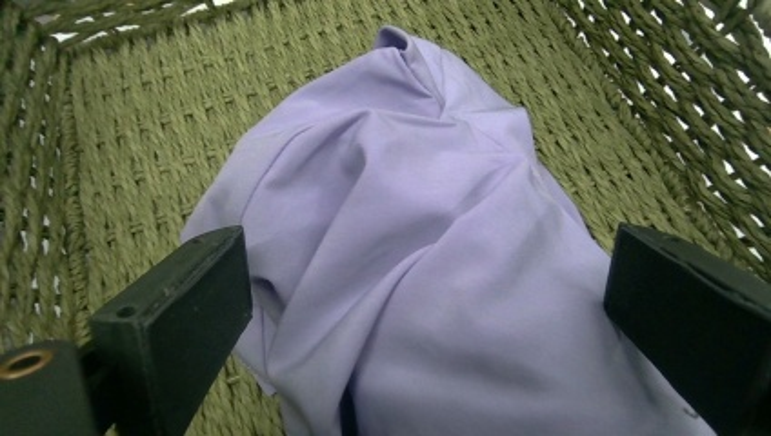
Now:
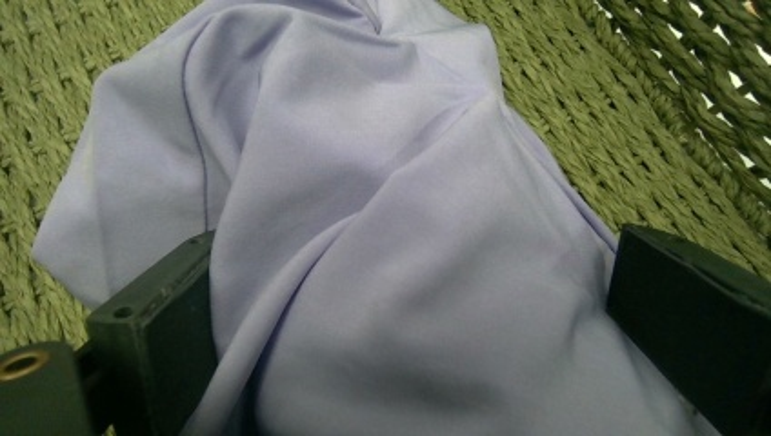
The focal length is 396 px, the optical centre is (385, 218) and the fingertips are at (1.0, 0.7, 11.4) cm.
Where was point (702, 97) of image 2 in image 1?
[703, 177]
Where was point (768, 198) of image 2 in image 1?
[755, 264]
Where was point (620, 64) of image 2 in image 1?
[638, 143]
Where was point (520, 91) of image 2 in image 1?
[554, 158]
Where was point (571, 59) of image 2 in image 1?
[597, 135]
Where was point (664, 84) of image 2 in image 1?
[673, 163]
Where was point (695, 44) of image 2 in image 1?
[697, 136]
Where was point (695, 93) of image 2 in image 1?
[697, 173]
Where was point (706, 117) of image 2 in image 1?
[705, 193]
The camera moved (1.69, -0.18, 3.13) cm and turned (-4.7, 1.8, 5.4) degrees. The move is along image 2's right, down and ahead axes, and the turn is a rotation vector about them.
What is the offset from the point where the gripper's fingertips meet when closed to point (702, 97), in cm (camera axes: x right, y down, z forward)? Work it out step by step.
Match in image 1: (703, 177)
Lens distortion: small
With the camera's turn undone = (703, 177) rotated by (4.7, -1.8, -5.4) degrees = (681, 116)
Shift in x = 681 - 702 = -21 px
Pixels from centre = 681 - 385 = 296 px
Depth = (focal length * move right - pixels from centre * move ahead) / shift = (396 * 1.69 - 296 * 3.13) / (-21) = (669.24 - 926.48) / (-21) = -257.24 / (-21) = 12.2 cm
Right of the camera ≈ 9.9 cm
Down from the camera ≈ -3.8 cm
Offset = (right, down, depth) - fingertips = (9.9, -3.8, 12.2) - (1.0, 0.7, 11.4) = (8.9, -4.5, 0.8) cm
Would the fingertips close on that exact spot? no
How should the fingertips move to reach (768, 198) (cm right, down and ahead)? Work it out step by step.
Match in image 1: (755, 264)
Lens distortion: small
With the camera's turn undone = (755, 264) rotated by (4.7, -1.8, -5.4) degrees = (733, 197)
Shift in x = 733 - 768 = -35 px
Pixels from centre = 733 - 385 = 348 px
Depth = (focal length * move right - pixels from centre * move ahead) / shift = (396 * 1.69 - 348 * 3.13) / (-35) = (669.24 - 1089.24) / (-35) = -420 / (-35) = 12.0 cm
Right of the camera = (x - centre x) * depth / focal length = (768 - 385) * 12.0 / 396 = 11.6 cm
Down from the camera = (y - centre y) * depth / focal length = (198 - 218) * 12.0 / 396 = -0.6 cm
Offset = (right, down, depth) - fingertips = (11.6, -0.6, 12.0) - (1.0, 0.7, 11.4) = (10.6, -1.3, 0.6) cm
Would the fingertips close on that exact spot? no
